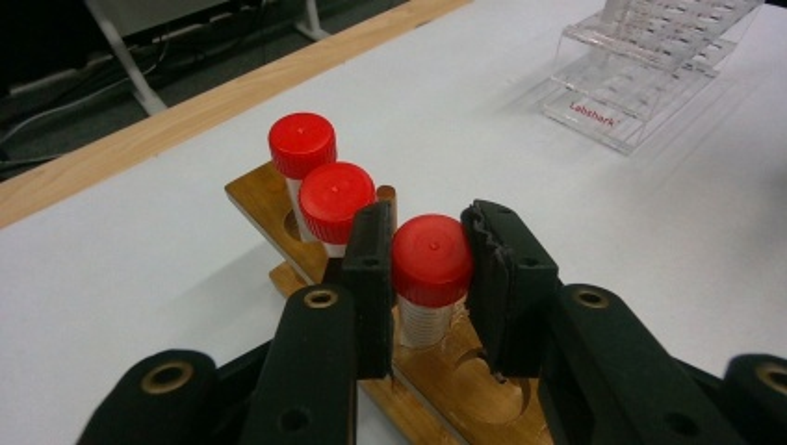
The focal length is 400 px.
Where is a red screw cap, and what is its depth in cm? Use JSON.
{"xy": [336, 188], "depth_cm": 9.4}
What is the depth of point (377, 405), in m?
0.186
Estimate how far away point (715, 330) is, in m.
0.212
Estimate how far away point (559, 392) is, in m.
0.071
